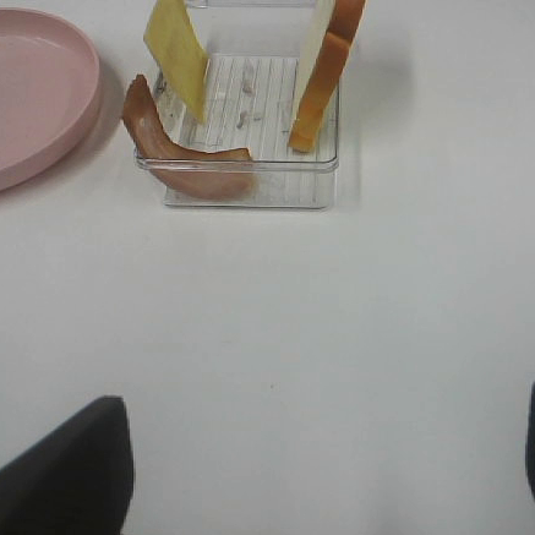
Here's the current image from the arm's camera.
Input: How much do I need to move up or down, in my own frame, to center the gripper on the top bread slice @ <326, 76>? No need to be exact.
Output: 2 inches up.
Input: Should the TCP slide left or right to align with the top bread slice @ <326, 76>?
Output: Right.
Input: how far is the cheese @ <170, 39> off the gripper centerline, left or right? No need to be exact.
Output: 4 inches to the left.
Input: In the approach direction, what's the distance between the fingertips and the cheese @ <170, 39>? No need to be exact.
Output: 15 inches.
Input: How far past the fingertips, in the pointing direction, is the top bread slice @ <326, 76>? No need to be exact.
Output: 13 inches.
